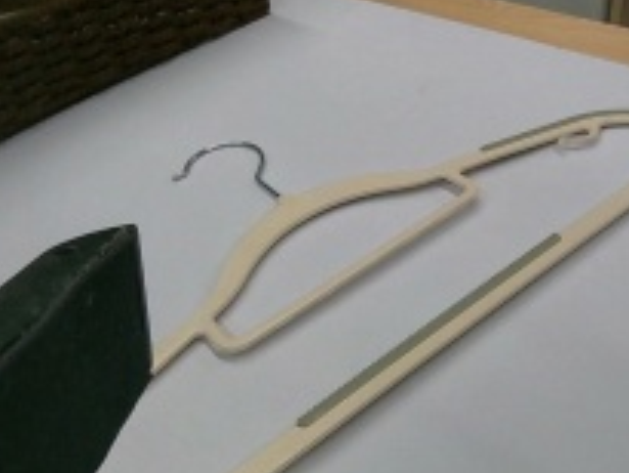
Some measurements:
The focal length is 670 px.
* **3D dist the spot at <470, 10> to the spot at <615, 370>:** 39.2 cm
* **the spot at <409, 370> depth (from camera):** 26.4 cm
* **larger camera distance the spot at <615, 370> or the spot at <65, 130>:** The spot at <65, 130>
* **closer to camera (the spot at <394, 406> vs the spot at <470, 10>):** The spot at <394, 406>
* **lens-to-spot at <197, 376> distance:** 28.3 cm
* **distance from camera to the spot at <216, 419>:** 26.5 cm
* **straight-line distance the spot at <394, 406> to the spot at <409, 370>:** 1.6 cm
